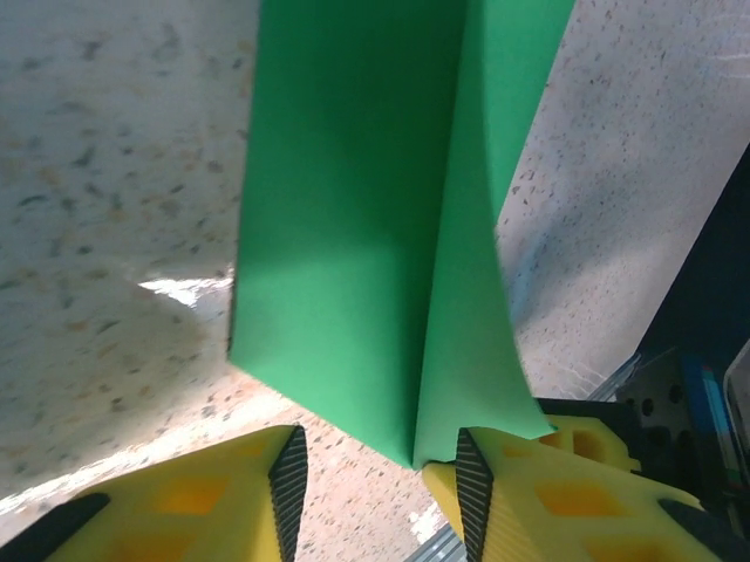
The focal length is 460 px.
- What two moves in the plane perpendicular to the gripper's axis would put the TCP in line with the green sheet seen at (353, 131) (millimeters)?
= left: 6, up: 57
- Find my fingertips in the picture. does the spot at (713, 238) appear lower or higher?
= Higher.
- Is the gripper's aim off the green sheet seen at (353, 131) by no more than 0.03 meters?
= No.
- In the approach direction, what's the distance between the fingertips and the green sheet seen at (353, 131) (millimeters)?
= 32
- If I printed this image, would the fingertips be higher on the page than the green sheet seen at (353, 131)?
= No.
